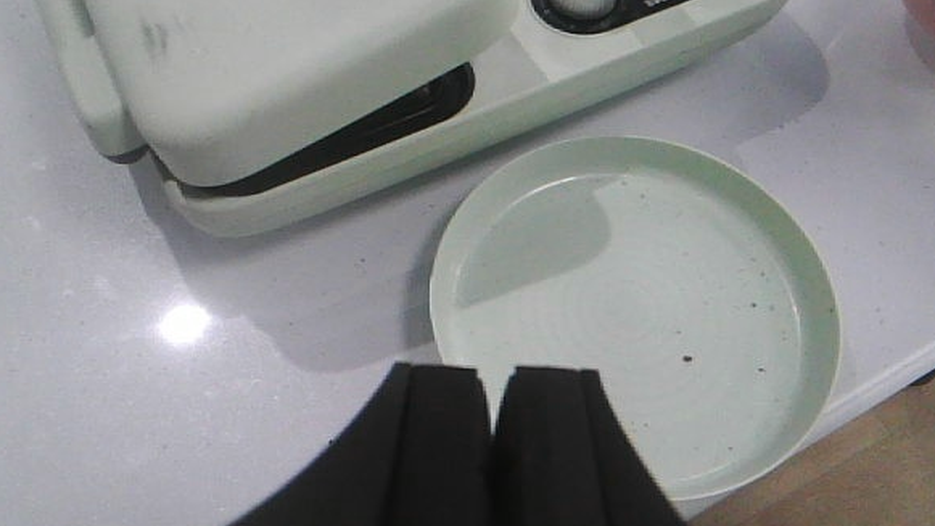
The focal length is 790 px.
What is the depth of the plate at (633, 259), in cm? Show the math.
Physical span ≈ 18.4 cm
Edges: (460, 208), (826, 397)
Apparent span = sqrt((826 - 460)^2 + (397 - 208)^2) = 412 px
Depth = focal length * physical span / apparent span = 790 * 18.4 / 412 = 35.3 cm
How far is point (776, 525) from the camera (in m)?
1.108
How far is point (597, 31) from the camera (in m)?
0.389
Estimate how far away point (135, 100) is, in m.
0.307
